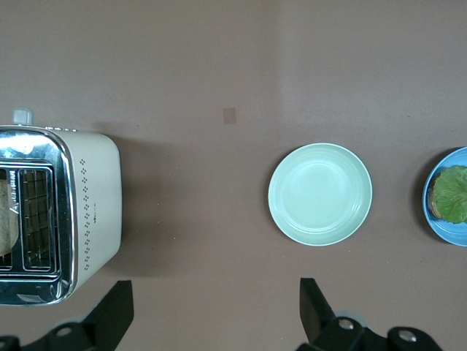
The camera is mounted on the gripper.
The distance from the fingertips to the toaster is thirty-one centimetres.
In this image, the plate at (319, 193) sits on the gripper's right.
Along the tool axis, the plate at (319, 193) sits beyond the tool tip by thirty-nine centimetres.
